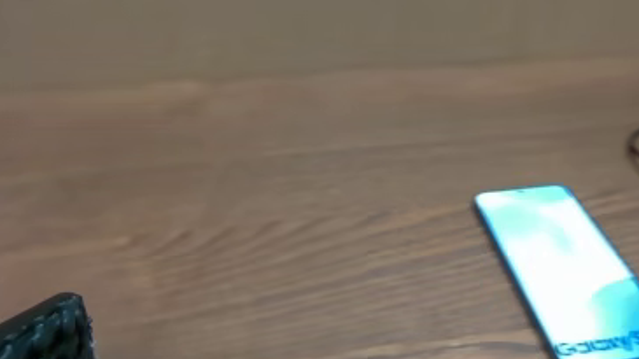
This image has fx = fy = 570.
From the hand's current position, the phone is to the right.
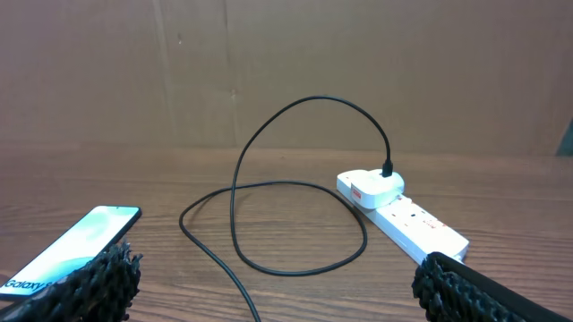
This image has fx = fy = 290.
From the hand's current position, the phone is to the left.
